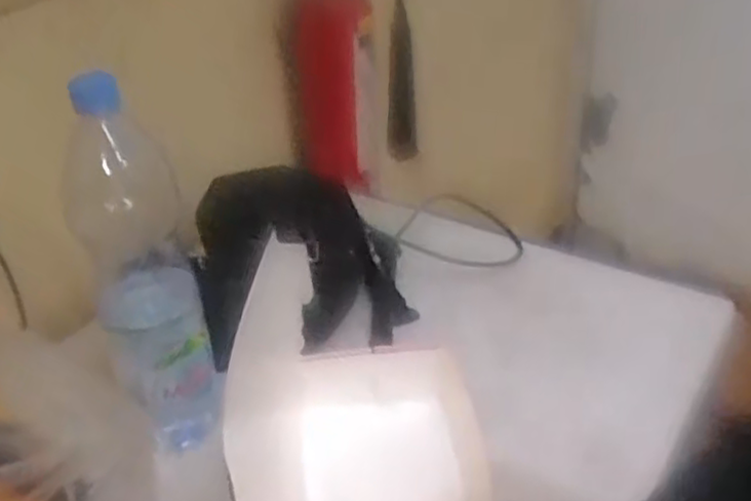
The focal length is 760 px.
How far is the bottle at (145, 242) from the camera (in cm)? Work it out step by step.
Opposite edges: (79, 74), (195, 446)
Actual size ~ 30.6 cm
Size in pixels = sqrt((195 - 79)**2 + (446 - 74)**2) = 390 px
Distance = focal length * actual size / size in pixels = 760 * 30.6 / 390 = 59.6 cm
